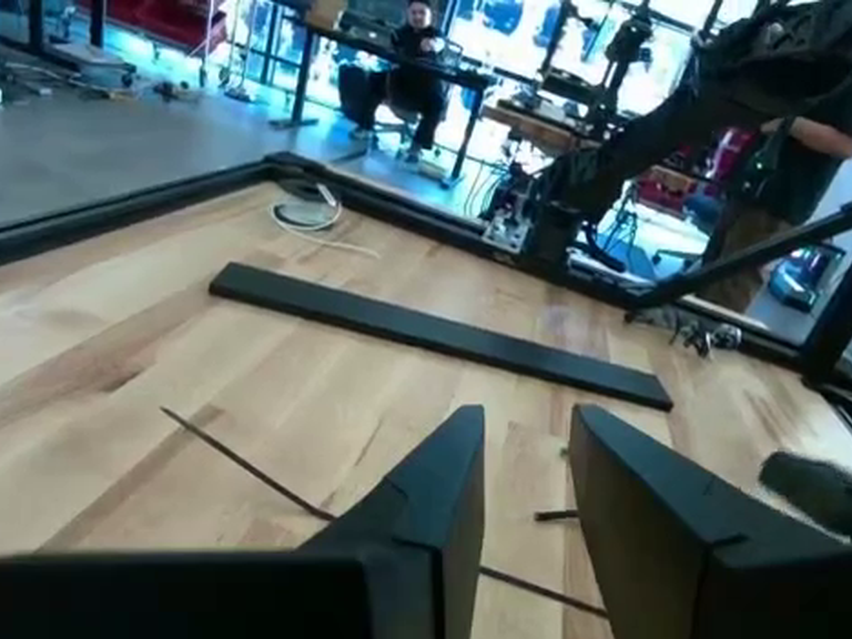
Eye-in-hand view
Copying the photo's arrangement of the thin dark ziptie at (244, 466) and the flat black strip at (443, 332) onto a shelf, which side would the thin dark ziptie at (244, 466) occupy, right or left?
left
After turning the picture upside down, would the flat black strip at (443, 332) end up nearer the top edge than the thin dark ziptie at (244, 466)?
no
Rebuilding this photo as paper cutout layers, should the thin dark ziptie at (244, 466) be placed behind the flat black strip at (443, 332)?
no
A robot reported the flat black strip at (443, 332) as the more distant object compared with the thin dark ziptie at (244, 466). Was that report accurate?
yes
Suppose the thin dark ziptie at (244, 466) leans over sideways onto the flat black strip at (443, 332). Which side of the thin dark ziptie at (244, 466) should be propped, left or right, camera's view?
right
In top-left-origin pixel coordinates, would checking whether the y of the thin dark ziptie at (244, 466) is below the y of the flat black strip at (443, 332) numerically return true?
no
